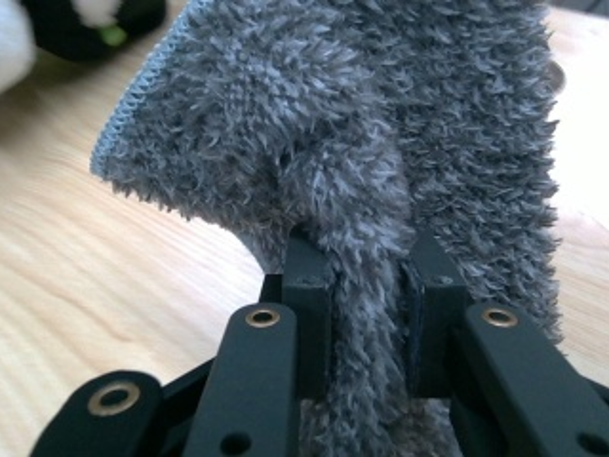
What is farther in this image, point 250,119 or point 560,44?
point 560,44

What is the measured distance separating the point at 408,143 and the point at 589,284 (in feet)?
0.436

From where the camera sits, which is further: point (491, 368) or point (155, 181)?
point (155, 181)

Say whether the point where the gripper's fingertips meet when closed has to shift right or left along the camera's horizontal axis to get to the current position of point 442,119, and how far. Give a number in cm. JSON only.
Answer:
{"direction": "right", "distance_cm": 1.9}

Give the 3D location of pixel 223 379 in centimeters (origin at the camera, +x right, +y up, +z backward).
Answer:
(-1.1, -2.1, -5.7)

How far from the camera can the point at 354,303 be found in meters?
0.081

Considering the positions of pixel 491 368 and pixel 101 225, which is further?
pixel 101 225

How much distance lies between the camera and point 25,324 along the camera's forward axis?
0.655 ft

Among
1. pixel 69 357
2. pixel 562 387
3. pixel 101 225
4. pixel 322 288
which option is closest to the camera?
pixel 562 387

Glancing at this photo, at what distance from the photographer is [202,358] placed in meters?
0.179

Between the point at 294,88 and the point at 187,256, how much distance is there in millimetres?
143

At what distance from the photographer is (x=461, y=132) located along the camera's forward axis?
0.312 ft

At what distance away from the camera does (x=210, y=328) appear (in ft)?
0.610

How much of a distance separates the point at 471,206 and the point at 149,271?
0.161m

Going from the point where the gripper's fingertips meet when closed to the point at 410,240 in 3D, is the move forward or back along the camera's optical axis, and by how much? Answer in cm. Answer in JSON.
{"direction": "back", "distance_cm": 2.5}

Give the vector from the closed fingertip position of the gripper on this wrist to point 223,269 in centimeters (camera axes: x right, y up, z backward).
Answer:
(-5.3, -1.3, -9.1)

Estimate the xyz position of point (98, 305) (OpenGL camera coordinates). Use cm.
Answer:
(-9.8, -3.7, -20.0)

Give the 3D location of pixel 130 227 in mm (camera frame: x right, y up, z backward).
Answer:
(-93, 1, -225)

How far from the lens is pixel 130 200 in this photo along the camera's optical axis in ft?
0.773

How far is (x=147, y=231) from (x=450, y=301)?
184 millimetres

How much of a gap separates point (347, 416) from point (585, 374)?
0.419 feet

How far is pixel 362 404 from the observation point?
3.11 inches

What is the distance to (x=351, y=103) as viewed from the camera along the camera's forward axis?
8.5 cm

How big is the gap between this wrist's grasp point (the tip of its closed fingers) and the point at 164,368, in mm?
112

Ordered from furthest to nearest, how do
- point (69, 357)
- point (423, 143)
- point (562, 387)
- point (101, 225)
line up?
point (101, 225) → point (69, 357) → point (423, 143) → point (562, 387)

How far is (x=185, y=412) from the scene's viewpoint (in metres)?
0.065

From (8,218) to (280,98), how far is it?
0.225 meters
